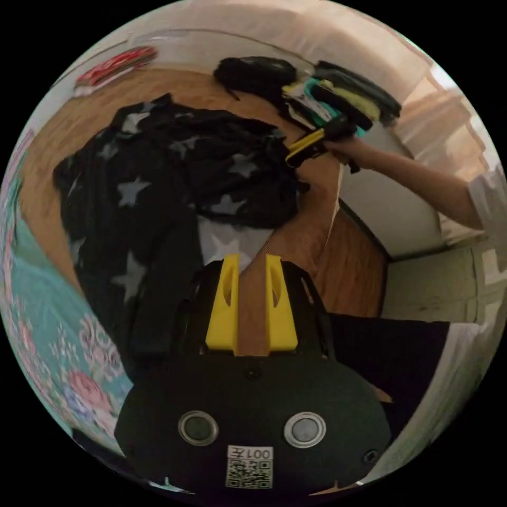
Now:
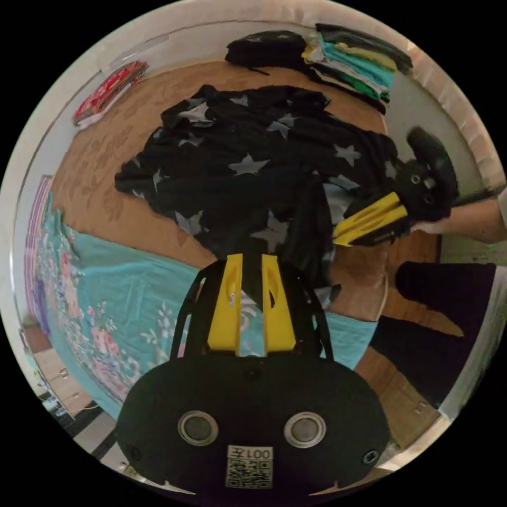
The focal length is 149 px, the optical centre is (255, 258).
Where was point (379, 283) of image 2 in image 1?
hidden
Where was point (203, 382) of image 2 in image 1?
on the gripper
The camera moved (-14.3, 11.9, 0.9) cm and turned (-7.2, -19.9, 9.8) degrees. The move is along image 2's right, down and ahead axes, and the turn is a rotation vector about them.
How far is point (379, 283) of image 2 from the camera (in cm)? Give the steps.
Same point in image 1: hidden, so can't triangulate
Depth ~ 25.7 cm
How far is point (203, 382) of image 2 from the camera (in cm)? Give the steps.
Same point in image 1: it moves with the camera, so can't triangulate
Depth ~ 4.2 cm
